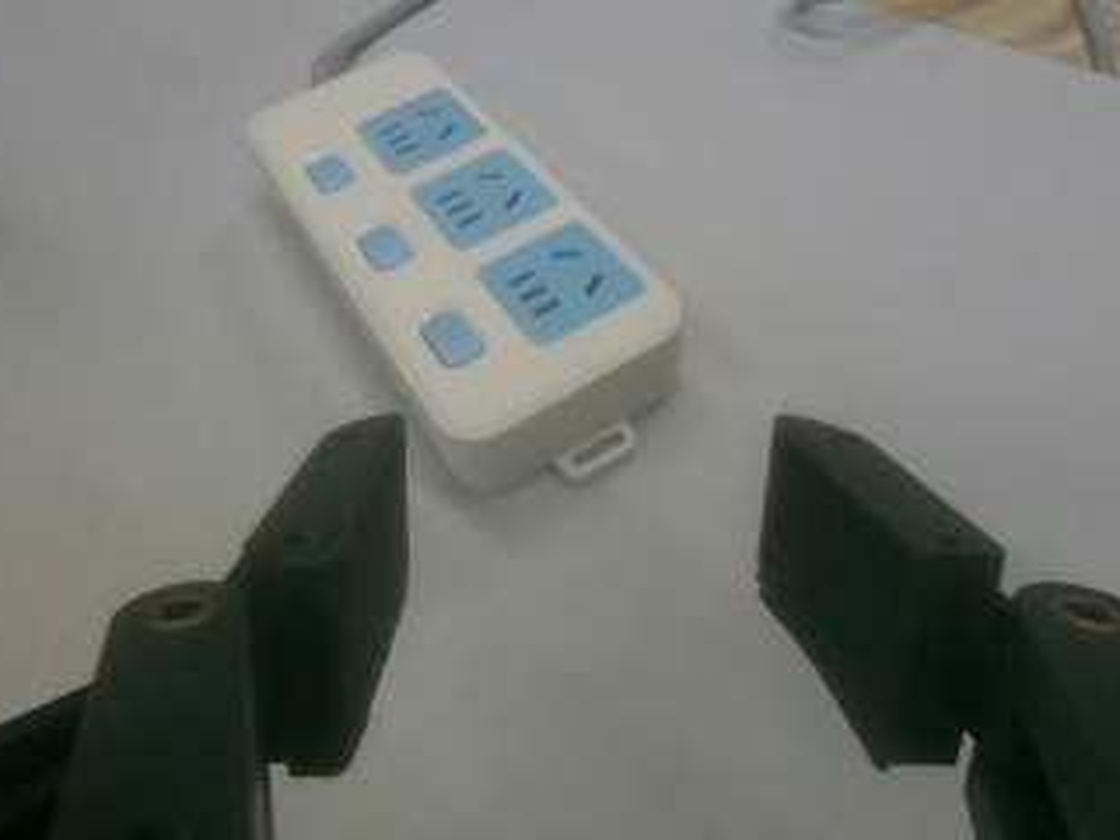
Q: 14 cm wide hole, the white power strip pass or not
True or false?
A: True
